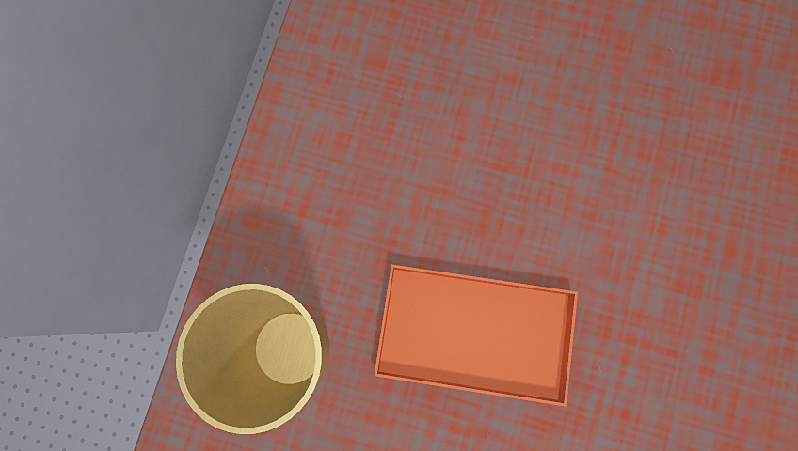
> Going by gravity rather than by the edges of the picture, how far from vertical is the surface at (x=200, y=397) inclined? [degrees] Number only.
7
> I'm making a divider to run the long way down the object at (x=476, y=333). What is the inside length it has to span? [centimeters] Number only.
12.0
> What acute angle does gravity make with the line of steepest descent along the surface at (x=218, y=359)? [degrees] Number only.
7
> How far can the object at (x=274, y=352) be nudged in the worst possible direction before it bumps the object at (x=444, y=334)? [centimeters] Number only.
3.2
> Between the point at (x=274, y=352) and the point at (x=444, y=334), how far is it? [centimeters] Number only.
11.6
